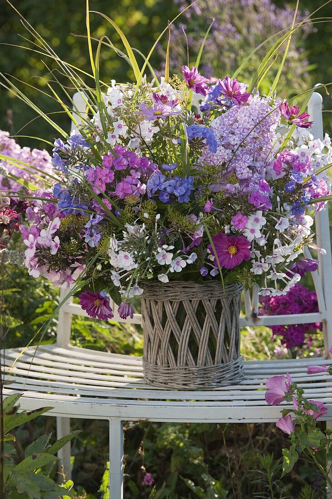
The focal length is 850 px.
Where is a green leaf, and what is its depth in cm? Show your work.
Location: (24, 418)
Edge pixels: (4, 428), (52, 407)
Span in pixels = sqrt((52 - 4)^2 + (428 - 407)^2) = 52 px
Real span ≈ 8.4 cm
Distance = focal length * real span / span in pixels = 850 * 8.4 / 52 = 137.3 cm
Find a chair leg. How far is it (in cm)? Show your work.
Location: (67, 447)
Edge pixels: (62, 418), (67, 479)
Span in pixels = sqrt((67 - 62)^2 + (479 - 418)^2) = 61 px
Real span ≈ 13.3 cm
Distance = focal length * real span / span in pixels = 850 * 13.3 / 61 = 185.3 cm
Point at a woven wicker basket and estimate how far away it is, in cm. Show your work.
Location: (192, 334)
Edge pixels: (182, 282), (202, 389)
Span in pixels = sqrt((202 - 182)^2 + (389 - 282)^2) = 109 px
Real span ≈ 19.0 cm
Distance = focal length * real span / span in pixels = 850 * 19.0 / 109 = 148.2 cm
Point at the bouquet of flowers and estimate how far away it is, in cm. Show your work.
Location: (178, 193)
Edge pixels: (21, 230), (331, 153)
Span in pixels = sqrt((331 - 21)^2 + (230 - 153)^2) = 319 px
Real span ≈ 53.1 cm
Distance = focal length * real span / span in pixels = 850 * 53.1 / 319 = 141.5 cm
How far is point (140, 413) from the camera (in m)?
1.414
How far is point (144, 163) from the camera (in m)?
1.390
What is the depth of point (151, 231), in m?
1.384
